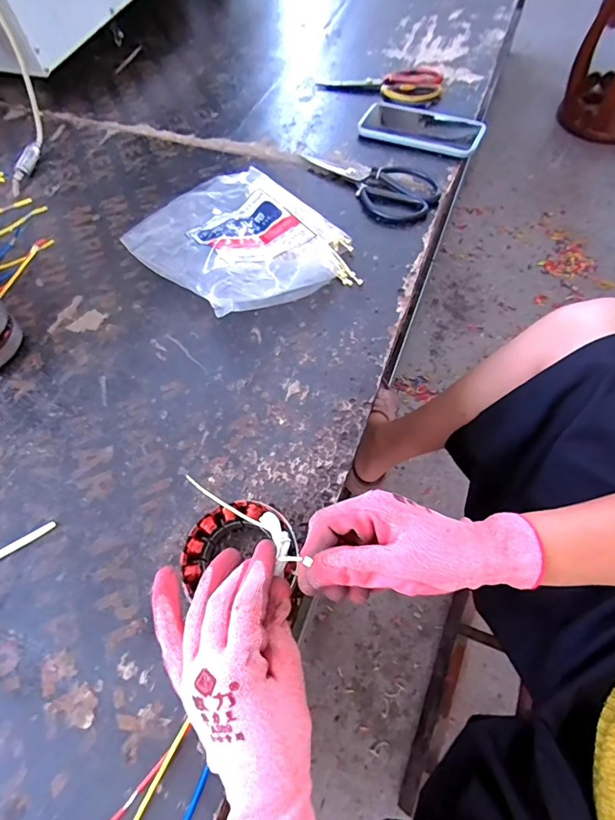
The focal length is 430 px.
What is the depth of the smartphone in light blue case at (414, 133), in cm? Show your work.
Edge pixels: (362, 117), (479, 142)
True span ≈ 17.1 cm
Span in the image = √((479 − 362)² + (142 − 117)²) = 120 px
Distance = focal length × true span ÷ span in the image = 430 × 17.1 ÷ 120 = 61.3 cm
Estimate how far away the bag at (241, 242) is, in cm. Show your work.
Edge pixels: (120, 239), (361, 283)
True span ≈ 28.4 cm
Span in the image = √((361 − 120)² + (283 − 239)²) = 245 px
Distance = focal length × true span ÷ span in the image = 430 × 28.4 ÷ 245 = 49.8 cm
